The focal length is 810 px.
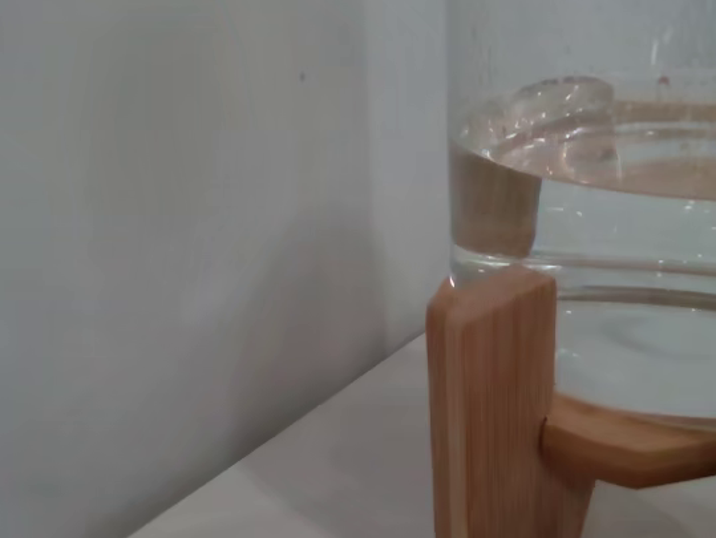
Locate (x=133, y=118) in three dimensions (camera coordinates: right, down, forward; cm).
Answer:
(-8.1, -5.4, 29.8)

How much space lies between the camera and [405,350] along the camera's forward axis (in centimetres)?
44.1

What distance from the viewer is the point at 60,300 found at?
0.957ft

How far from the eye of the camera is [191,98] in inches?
12.39

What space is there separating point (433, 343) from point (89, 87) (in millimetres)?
163

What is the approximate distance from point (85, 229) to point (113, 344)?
0.048 m

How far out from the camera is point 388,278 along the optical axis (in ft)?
1.438

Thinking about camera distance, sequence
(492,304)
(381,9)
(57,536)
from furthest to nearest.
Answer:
1. (381,9)
2. (57,536)
3. (492,304)

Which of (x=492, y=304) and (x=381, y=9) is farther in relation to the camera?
(x=381, y=9)

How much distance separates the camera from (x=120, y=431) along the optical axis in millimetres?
325

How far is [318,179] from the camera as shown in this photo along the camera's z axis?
0.379 metres

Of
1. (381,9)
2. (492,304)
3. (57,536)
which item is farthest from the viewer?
(381,9)

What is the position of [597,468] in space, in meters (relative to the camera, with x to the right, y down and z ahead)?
(0.060, 0.050, 0.203)

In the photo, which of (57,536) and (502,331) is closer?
(502,331)

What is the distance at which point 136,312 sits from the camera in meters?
0.318

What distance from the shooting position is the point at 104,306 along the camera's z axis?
306 mm

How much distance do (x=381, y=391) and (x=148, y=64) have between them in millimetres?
195

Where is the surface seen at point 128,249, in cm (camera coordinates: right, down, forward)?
(-8.7, -0.7, 30.9)

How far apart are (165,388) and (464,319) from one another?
0.188m

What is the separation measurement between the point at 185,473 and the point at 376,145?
18.0cm

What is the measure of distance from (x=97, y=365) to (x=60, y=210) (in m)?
0.063

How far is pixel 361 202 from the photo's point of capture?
40.7 centimetres

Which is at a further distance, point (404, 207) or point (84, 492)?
point (404, 207)
